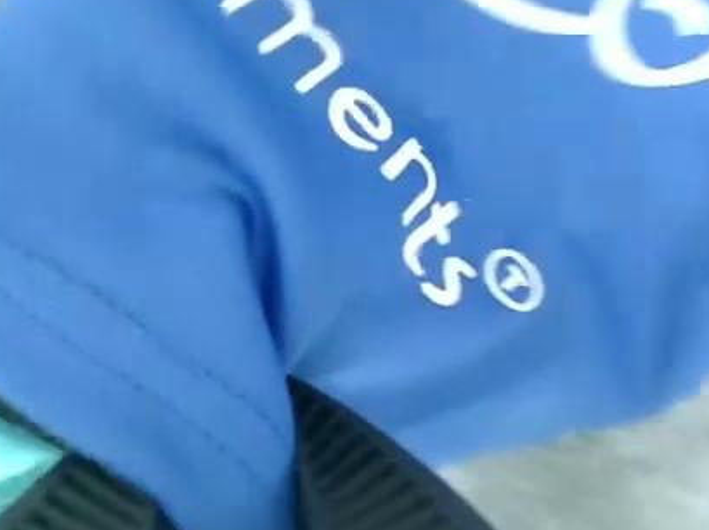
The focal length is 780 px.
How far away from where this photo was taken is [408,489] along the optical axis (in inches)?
4.03

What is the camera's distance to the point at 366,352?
0.16m

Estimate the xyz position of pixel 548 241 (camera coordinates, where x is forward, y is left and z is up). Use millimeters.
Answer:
(165, -40, 5)

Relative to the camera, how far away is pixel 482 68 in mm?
151

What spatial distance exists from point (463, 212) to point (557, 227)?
2.1cm

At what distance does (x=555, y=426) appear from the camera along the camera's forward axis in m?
0.18

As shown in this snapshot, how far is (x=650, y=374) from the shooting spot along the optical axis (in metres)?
0.18

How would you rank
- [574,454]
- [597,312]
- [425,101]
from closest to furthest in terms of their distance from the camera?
[425,101], [597,312], [574,454]

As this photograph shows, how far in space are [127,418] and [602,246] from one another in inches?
4.18

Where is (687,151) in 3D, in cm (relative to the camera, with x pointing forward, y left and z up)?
(16.3, -6.6, 2.3)

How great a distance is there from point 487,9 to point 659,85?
3.8 cm

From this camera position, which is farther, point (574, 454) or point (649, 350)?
point (574, 454)

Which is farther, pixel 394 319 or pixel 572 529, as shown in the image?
pixel 572 529

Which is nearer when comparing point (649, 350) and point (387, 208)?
point (387, 208)

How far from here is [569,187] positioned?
0.533 feet

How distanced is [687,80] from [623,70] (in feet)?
0.04

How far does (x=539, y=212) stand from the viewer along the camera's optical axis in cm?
16.3

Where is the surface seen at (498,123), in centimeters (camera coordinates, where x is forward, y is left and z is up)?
(15.5, -2.8, 2.7)

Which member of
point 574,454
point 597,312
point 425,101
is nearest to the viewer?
point 425,101

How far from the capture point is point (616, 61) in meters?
0.15

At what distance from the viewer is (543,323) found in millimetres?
168

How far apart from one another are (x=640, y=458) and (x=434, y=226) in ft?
0.31

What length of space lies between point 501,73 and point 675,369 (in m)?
0.08
